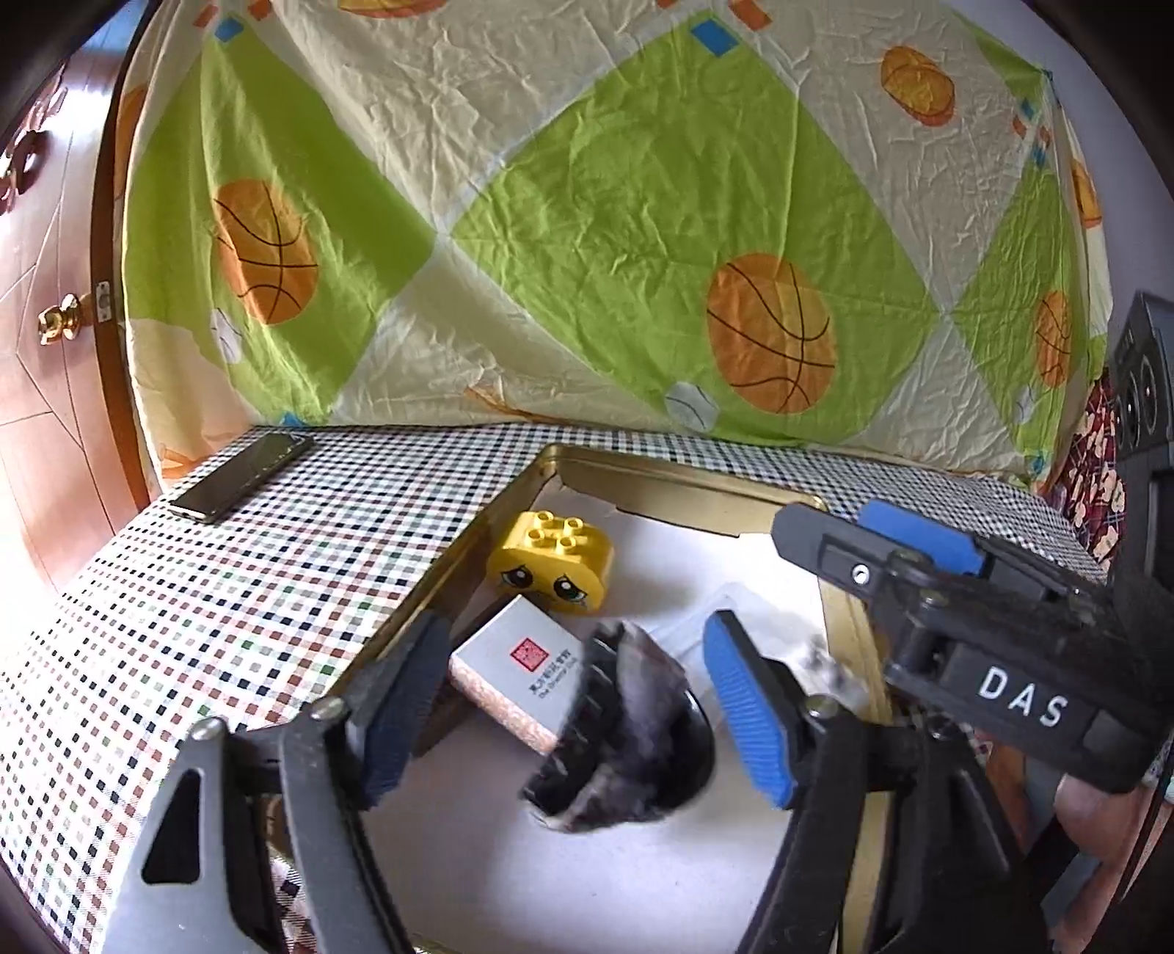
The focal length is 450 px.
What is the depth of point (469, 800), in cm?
13.7
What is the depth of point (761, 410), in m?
0.435
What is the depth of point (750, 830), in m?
0.128
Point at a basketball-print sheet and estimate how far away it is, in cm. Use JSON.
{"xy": [825, 223], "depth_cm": 32.4}
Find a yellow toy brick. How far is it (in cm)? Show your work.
Location: (548, 555)
Edge pixels: (503, 537), (606, 581)
Size in the image = √((606 - 503)² + (581 - 537)²) = 112 px
Actual size ≈ 5.6 cm
Distance = focal length × actual size / size in the image = 450 × 5.6 / 112 = 22.5 cm
